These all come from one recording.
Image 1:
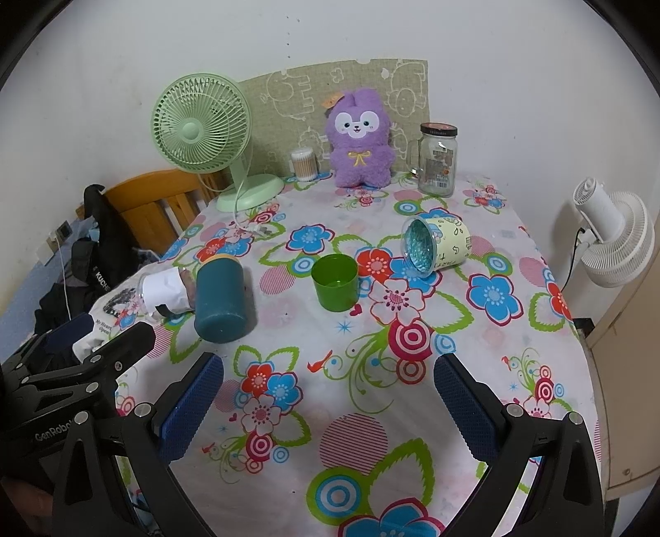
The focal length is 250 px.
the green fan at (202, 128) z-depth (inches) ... 13.9
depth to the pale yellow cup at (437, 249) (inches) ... 10.5
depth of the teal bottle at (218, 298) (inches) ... 10.3
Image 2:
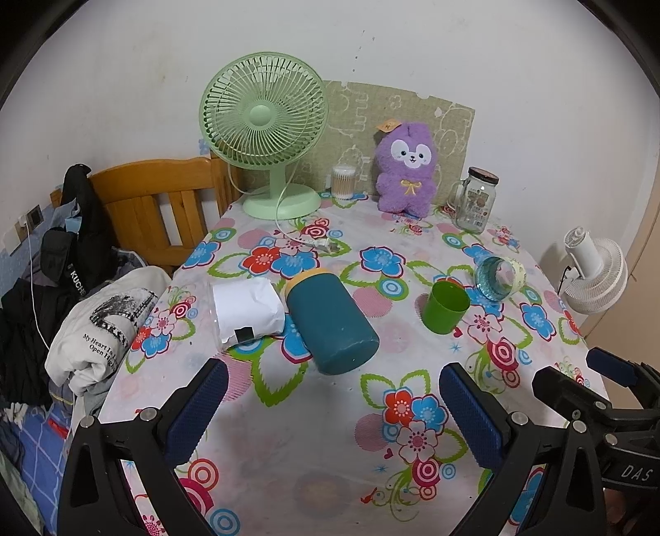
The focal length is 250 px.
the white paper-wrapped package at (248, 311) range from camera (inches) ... 9.2
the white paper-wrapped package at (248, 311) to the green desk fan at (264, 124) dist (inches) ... 11.5
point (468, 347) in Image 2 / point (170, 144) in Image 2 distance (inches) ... 31.6
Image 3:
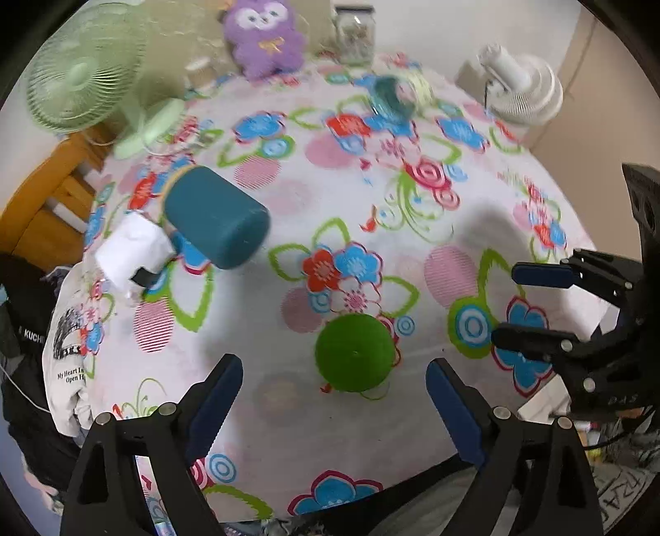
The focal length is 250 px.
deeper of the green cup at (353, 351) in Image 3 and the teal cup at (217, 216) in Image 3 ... teal cup
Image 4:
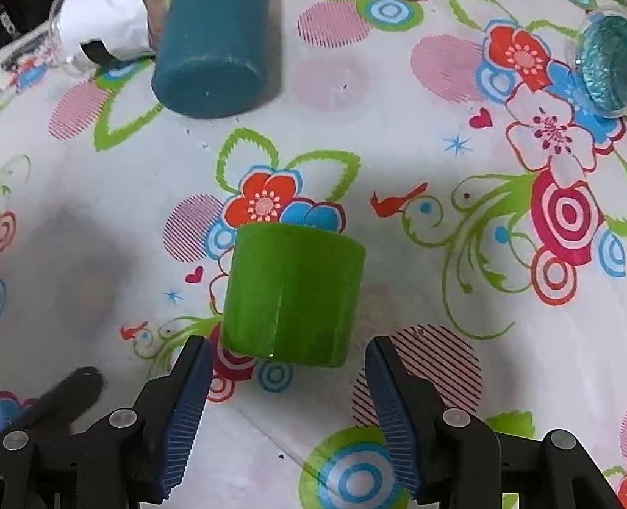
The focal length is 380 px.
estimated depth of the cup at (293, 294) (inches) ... 4.8
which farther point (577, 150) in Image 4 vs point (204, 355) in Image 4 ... point (577, 150) in Image 4
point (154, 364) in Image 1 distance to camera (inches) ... 10.6
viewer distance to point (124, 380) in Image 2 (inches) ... 8.2
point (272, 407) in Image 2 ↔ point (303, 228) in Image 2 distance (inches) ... 13.2
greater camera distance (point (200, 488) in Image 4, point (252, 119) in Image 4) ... point (252, 119) in Image 4
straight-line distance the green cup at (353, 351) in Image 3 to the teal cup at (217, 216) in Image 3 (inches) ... 5.6
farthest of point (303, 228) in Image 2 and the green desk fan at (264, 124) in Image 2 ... point (303, 228) in Image 2
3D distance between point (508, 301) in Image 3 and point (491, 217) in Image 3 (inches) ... 3.7
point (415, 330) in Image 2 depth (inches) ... 11.6
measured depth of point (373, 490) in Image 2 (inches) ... 6.4
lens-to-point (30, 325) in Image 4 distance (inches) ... 7.0
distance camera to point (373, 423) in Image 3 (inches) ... 6.9
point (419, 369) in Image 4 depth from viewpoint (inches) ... 6.2
